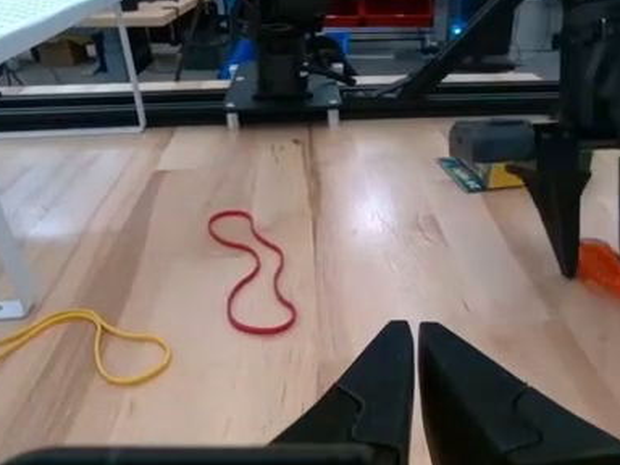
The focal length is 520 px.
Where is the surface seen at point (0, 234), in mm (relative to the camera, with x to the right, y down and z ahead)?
(-162, 2, 295)

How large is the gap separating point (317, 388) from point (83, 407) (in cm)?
10.9

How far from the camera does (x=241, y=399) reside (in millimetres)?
249

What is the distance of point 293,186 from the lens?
45.0 centimetres

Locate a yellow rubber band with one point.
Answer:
[65,315]

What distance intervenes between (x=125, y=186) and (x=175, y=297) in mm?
178

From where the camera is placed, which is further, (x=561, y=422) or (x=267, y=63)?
(x=267, y=63)

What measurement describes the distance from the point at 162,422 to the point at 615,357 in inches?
8.92

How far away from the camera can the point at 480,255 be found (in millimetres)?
343

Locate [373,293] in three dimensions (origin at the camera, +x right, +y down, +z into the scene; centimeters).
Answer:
(3.9, 3.7, 31.4)

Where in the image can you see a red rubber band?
(257, 275)

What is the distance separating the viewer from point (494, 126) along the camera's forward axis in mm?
275

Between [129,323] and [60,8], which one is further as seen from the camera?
[60,8]

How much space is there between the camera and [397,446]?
5.9 centimetres

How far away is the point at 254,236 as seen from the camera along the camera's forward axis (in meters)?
0.38

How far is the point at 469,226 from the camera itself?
1.233ft

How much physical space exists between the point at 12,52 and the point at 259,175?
0.666 feet

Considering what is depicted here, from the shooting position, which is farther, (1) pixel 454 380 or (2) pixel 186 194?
(2) pixel 186 194

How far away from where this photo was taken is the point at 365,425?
6.2cm
